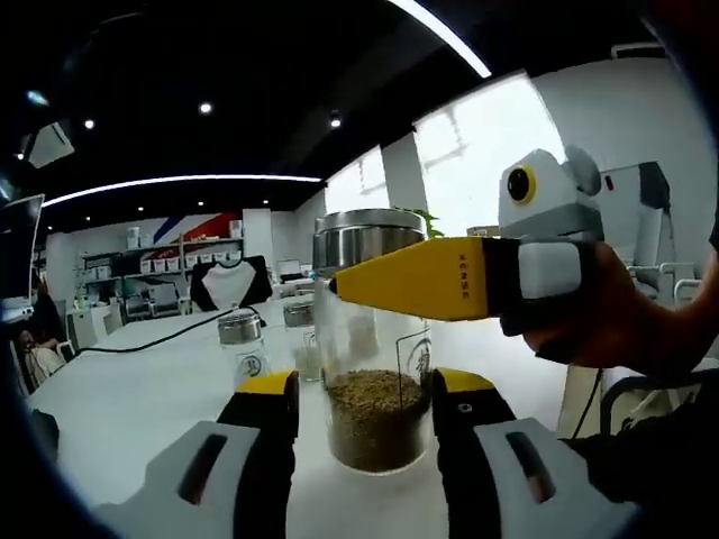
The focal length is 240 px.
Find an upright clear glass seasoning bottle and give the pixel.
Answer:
(378,371)

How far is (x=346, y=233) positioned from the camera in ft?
0.29

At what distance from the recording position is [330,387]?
9.2 centimetres

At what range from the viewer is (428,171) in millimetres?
2653

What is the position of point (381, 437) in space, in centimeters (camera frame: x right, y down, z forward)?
(0.6, 7.0, 8.0)

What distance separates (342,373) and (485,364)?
19.8 cm

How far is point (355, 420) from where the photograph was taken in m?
0.08

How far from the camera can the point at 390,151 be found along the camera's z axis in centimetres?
302.1

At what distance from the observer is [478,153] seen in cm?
211.8

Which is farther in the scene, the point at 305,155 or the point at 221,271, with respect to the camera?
the point at 305,155

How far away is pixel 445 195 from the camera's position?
2.53 metres

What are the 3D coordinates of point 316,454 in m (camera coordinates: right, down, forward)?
(-0.034, 0.126, 0.120)

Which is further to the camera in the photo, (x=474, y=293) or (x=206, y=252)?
(x=206, y=252)

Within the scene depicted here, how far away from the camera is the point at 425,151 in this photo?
2642mm

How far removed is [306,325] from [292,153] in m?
3.93

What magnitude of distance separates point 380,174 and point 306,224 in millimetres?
2400

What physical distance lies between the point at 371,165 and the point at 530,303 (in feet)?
12.20

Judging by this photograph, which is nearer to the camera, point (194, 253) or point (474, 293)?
point (474, 293)
